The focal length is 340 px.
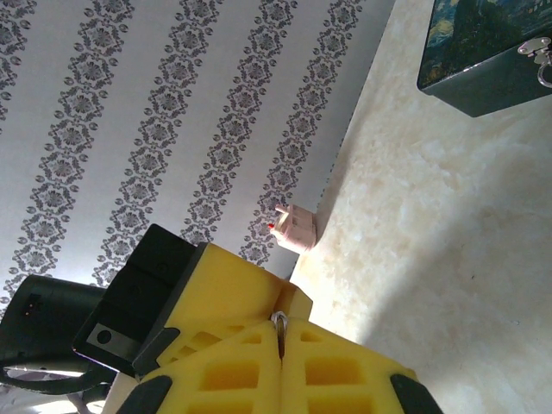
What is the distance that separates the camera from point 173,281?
171mm

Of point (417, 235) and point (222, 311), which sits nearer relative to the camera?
point (222, 311)

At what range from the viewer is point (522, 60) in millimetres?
289

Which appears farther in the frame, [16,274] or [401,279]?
[16,274]

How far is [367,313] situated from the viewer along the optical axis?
0.468m

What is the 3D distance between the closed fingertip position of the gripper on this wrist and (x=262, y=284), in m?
0.022

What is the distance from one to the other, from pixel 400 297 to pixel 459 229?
0.361ft

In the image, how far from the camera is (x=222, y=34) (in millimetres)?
641

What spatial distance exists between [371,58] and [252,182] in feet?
1.237

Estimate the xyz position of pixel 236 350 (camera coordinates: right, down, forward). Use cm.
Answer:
(-0.9, 3.0, 7.3)

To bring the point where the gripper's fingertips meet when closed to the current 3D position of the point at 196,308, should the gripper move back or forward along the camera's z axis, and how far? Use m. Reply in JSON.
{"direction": "forward", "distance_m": 0.019}

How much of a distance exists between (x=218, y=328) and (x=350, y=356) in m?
0.053

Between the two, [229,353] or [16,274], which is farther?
[16,274]

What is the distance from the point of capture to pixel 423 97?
19.47 inches

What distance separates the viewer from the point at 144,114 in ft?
2.063

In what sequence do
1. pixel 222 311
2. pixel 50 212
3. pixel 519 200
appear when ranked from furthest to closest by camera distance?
1. pixel 50 212
2. pixel 519 200
3. pixel 222 311

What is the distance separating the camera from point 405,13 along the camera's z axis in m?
0.611

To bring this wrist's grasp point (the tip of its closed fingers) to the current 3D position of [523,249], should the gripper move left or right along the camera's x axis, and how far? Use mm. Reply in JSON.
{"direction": "right", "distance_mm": 225}

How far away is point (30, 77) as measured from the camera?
1.849ft

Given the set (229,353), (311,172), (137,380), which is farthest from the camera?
(311,172)

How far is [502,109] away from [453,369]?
0.280 m

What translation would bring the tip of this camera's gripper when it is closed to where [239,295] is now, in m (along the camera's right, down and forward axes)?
(-0.013, -0.008, 0.017)

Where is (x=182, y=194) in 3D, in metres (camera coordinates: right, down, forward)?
(-0.188, -0.032, 0.680)

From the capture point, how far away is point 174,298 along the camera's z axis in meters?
0.129

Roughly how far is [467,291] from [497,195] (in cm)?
10.4

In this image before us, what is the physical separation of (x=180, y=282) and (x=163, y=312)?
0.013m

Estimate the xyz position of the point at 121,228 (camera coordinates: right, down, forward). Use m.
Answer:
(-0.302, 0.036, 0.659)
